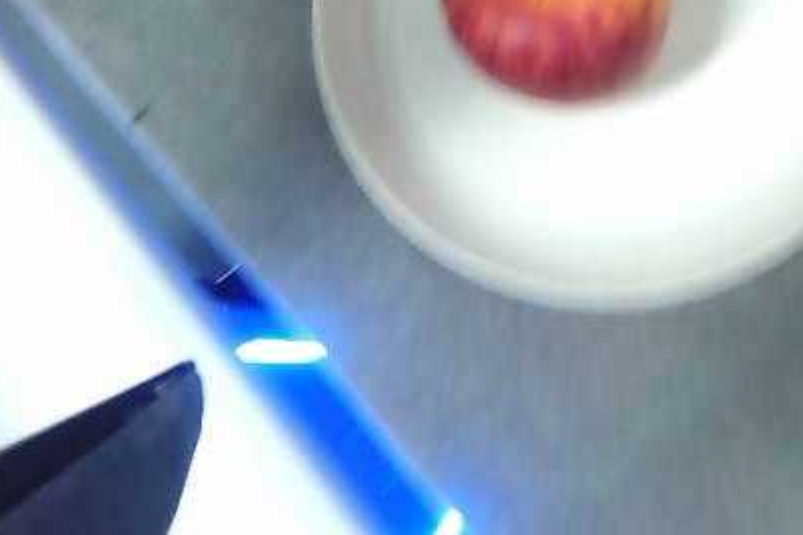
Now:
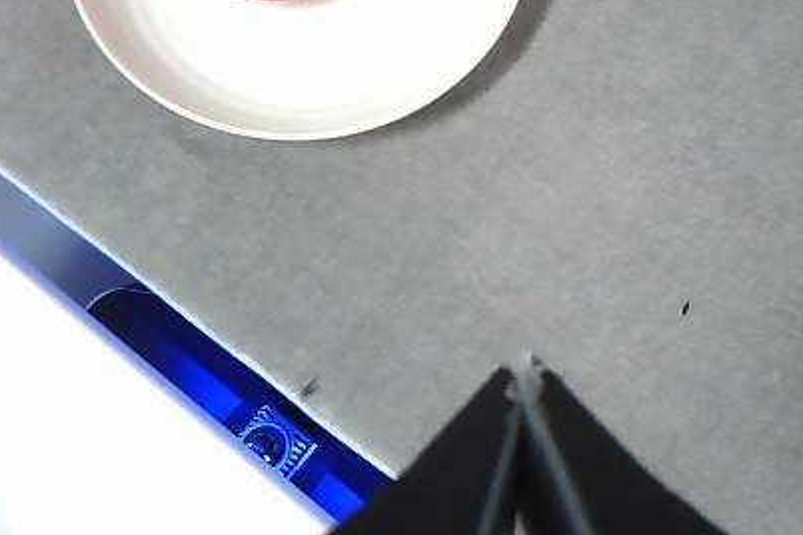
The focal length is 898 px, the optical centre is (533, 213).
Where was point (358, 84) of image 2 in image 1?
[631, 225]
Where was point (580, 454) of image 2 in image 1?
on the gripper
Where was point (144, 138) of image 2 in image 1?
[371, 237]
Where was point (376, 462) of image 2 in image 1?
out of view
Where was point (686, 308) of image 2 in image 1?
out of view
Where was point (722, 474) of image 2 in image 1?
out of view
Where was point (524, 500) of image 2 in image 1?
on the gripper
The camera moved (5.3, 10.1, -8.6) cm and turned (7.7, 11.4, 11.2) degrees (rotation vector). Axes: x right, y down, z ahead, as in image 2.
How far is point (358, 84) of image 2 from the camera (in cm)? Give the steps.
Match in image 1: (631, 225)
Lens distortion: small
Without the rotation = (631, 225) rotated by (-7.7, -11.4, -11.2) degrees = (465, 344)
Disparity in y = 344 - 84 = 260 px
Pixels from centre = 344 - 213 = 131 px
Depth = (focal length * move down - pixels from centre * move ahead) / disparity = (898 * 10.1 - 131 * (-8.6)) / 260 = (9069.8 - (-1126.6)) / 260 = 10196.4 / 260 = 39.2 cm
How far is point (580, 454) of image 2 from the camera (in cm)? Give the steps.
Match in image 1: it moves with the camera, so can't triangulate
Estimated depth ≈ 10.0 cm
